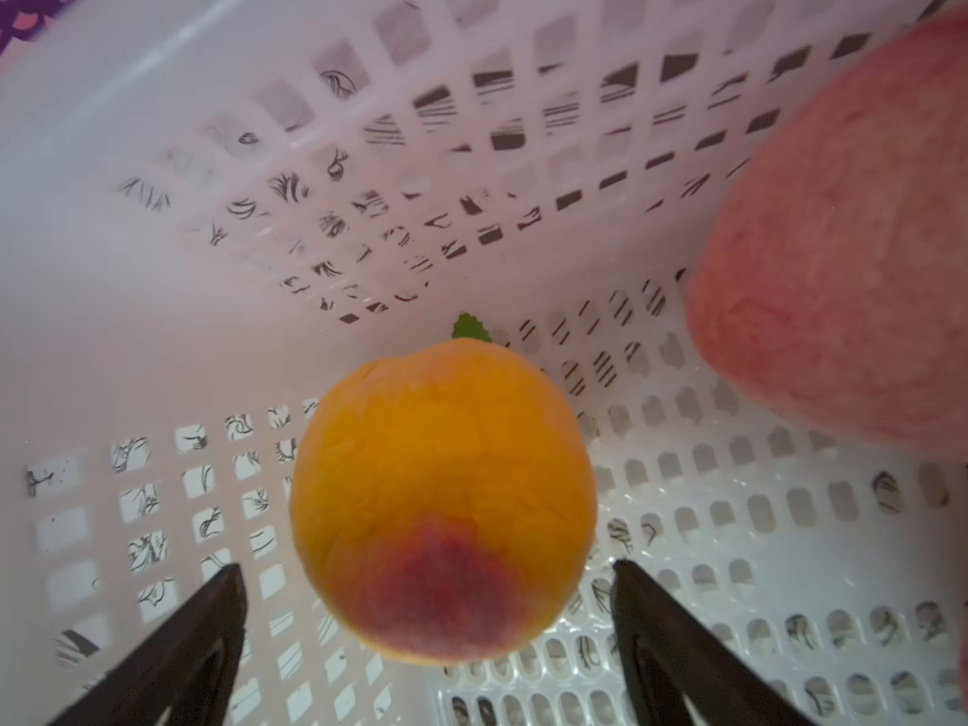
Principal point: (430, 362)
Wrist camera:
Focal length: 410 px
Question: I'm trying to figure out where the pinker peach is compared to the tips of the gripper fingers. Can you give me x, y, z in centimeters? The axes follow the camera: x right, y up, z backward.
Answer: (6.5, 6.5, 3.4)

